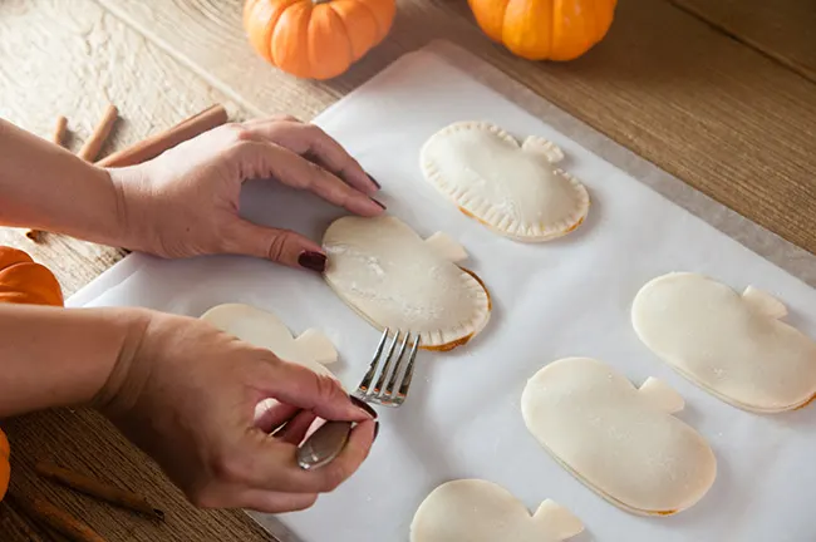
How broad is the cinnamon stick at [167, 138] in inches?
0.4 inches
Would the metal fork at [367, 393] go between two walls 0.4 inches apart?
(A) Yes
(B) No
B
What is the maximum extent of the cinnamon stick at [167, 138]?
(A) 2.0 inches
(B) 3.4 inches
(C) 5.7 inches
B
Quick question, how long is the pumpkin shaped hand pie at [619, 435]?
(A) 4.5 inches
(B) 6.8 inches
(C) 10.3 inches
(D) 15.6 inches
A
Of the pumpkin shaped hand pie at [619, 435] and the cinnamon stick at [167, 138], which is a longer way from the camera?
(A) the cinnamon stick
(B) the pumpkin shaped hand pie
A
